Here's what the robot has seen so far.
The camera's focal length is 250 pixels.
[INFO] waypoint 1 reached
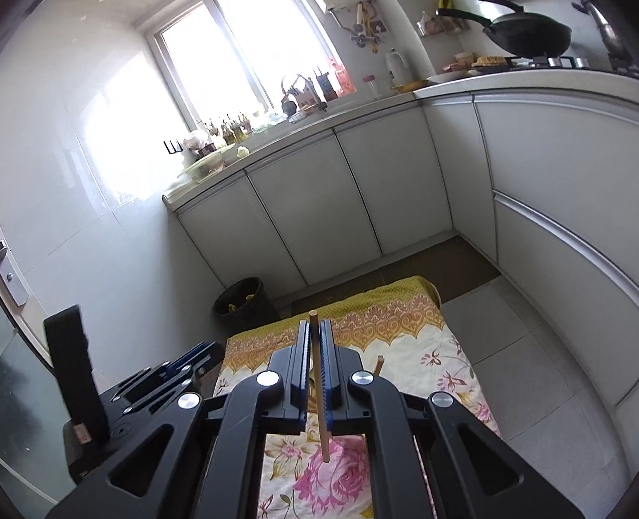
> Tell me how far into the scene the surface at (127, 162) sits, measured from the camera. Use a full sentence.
The scene depth at the surface at (127, 162) is 78.9 cm.
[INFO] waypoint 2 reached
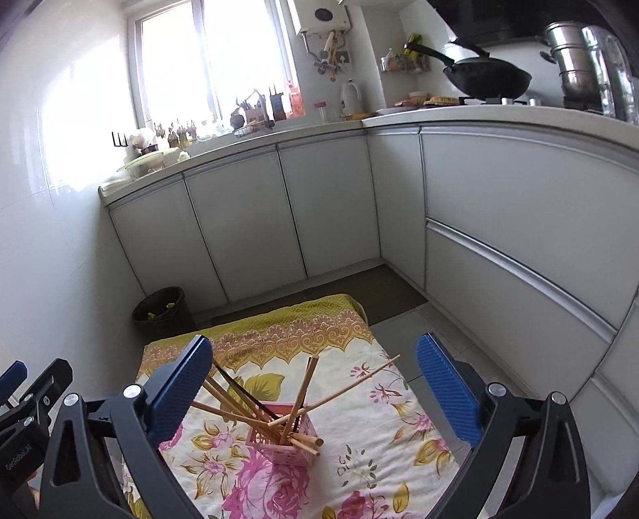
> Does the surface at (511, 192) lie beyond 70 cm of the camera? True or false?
False.
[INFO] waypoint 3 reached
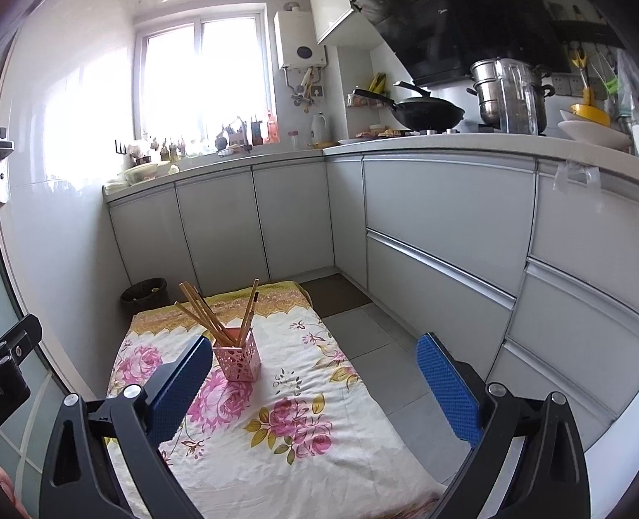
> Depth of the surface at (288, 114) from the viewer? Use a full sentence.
The surface at (288, 114) lies at roughly 165.4 cm from the camera.
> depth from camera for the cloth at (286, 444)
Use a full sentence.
In this image, the depth of the cloth at (286, 444) is roughly 33.9 cm.
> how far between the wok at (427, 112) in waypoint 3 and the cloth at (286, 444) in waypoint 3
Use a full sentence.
A string stretched from the wok at (427, 112) in waypoint 3 to the cloth at (286, 444) in waypoint 3 would measure 111.6 cm.
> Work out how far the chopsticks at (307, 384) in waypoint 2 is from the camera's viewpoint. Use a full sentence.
The estimated depth of the chopsticks at (307, 384) in waypoint 2 from the camera is 27.0 cm.
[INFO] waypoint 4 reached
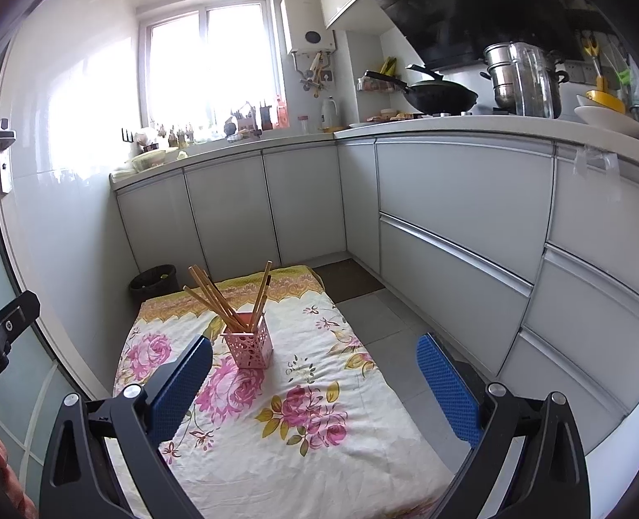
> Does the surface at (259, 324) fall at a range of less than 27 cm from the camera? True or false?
False.
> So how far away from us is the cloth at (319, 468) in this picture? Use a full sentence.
The distance between the camera and the cloth at (319, 468) comes out to 27.6 cm.
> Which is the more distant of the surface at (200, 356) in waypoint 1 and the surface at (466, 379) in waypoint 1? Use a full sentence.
Comparing the surface at (200, 356) in waypoint 1 with the surface at (466, 379) in waypoint 1, the object at greater depth is the surface at (466, 379) in waypoint 1.
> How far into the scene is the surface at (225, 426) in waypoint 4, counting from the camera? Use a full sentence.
Along the camera's viewing axis, the surface at (225, 426) in waypoint 4 is 35.2 cm out.
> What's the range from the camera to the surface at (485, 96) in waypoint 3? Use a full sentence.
The distance from the camera to the surface at (485, 96) in waypoint 3 is 54.6 cm.
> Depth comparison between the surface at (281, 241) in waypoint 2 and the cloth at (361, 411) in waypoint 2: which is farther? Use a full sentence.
Seen from the camera, of the surface at (281, 241) in waypoint 2 and the cloth at (361, 411) in waypoint 2 the further one is the surface at (281, 241) in waypoint 2.
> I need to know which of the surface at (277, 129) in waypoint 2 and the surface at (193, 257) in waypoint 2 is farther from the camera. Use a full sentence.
Of the pair the surface at (277, 129) in waypoint 2 and the surface at (193, 257) in waypoint 2, the one farther out is the surface at (277, 129) in waypoint 2.
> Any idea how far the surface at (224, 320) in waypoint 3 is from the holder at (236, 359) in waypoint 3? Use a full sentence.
The distance from the surface at (224, 320) in waypoint 3 to the holder at (236, 359) in waypoint 3 is 26.9 cm.
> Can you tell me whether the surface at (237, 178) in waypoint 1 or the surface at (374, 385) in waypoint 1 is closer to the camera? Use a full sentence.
Comparing the surface at (237, 178) in waypoint 1 with the surface at (374, 385) in waypoint 1, the nearer to the camera is the surface at (374, 385) in waypoint 1.
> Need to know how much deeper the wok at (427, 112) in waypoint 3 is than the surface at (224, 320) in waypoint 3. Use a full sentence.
The distance from the camera to the wok at (427, 112) in waypoint 3 minus the distance to the surface at (224, 320) in waypoint 3 comes out to 11.5 cm.
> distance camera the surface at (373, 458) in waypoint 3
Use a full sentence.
Looking through the camera, the surface at (373, 458) in waypoint 3 is about 29.5 cm away.
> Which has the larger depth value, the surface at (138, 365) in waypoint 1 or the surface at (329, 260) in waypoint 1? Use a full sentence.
Measured from the camera, the farther of the surface at (138, 365) in waypoint 1 and the surface at (329, 260) in waypoint 1 is the surface at (329, 260) in waypoint 1.
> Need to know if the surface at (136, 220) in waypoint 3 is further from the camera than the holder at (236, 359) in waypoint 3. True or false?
True.
